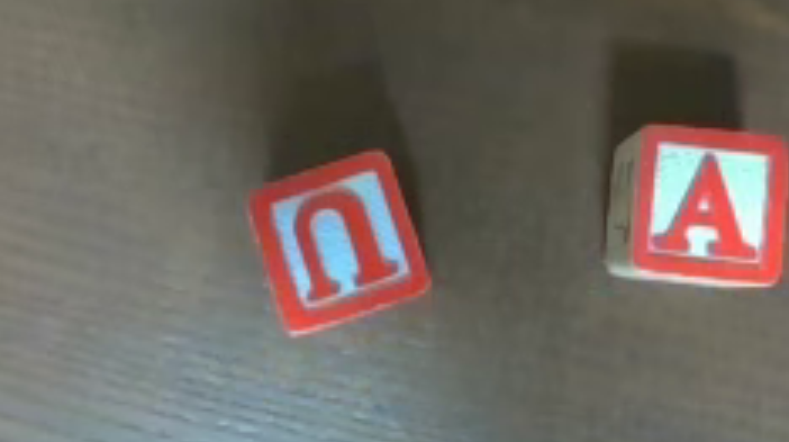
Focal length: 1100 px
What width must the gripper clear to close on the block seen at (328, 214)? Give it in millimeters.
30
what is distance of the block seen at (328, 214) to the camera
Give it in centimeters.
21.9
